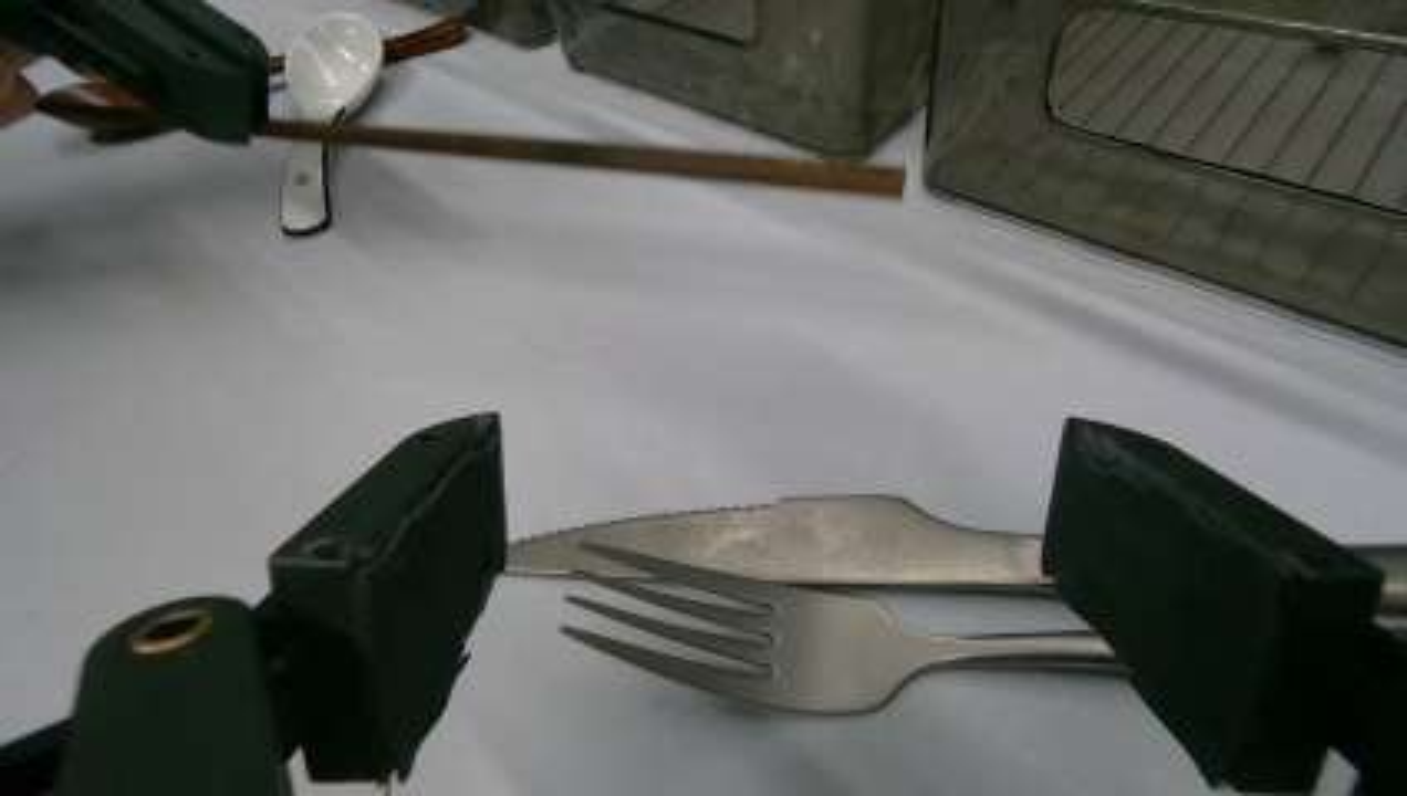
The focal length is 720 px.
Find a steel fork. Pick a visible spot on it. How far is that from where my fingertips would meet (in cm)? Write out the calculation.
Where the fingertips would meet: at (760, 440), depth ≈ 11.2 cm
Steel fork: at (827, 655), depth ≈ 13.3 cm
Forward = object depth - fingertip depth = 13.3 - 11.2 = 2.1 cm
Right of the fingertips ≈ 1.4 cm
Down from the fingertips ≈ 4.1 cm
Total distance = √(forward² + right² + down²) = √(2.1² + 1.4² + 4.1²) = 4.8 cm
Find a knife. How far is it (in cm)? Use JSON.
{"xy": [837, 538], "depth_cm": 14.8}
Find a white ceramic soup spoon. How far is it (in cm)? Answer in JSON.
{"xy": [333, 54], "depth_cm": 30.5}
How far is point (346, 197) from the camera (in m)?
0.262
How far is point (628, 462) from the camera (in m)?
0.168
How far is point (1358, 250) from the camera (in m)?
0.151
